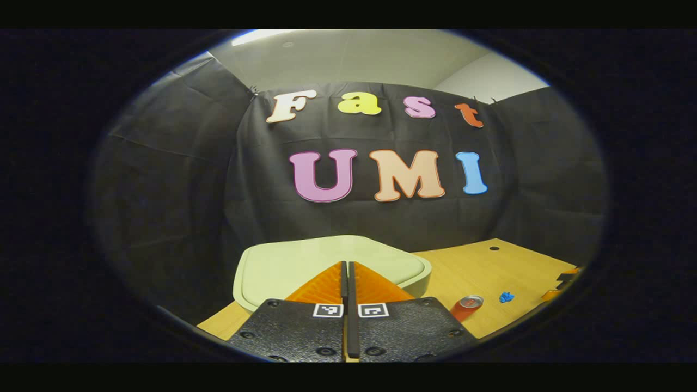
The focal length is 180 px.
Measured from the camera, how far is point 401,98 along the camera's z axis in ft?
2.905

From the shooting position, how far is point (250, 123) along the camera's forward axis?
0.817 metres

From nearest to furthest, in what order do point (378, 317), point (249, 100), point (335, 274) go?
point (378, 317) < point (335, 274) < point (249, 100)

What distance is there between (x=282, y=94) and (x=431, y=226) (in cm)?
131.8

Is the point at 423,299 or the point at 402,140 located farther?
the point at 402,140

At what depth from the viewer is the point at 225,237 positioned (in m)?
0.703

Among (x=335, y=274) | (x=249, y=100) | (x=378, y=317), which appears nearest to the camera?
(x=378, y=317)

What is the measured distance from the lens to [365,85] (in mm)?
951

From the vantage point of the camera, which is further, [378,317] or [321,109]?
[321,109]

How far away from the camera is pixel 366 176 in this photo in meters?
0.752

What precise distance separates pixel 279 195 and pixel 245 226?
0.253m

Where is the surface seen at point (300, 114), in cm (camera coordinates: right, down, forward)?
(-28.0, -55.1, 86.6)

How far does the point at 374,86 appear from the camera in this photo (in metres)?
0.938

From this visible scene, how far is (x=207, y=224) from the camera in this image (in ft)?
1.961

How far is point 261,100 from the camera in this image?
2.898 ft

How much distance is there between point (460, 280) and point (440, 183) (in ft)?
1.684

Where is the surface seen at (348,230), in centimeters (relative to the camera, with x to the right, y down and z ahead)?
(0.2, 16.3, 75.6)

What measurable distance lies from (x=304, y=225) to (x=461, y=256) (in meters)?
0.745

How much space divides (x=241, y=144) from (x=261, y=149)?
0.153m

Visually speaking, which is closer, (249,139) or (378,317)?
(378,317)

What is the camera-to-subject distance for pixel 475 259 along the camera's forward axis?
0.553 meters

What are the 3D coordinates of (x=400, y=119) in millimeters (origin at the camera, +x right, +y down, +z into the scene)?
(292, -499, 841)

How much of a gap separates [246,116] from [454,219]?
4.475 feet
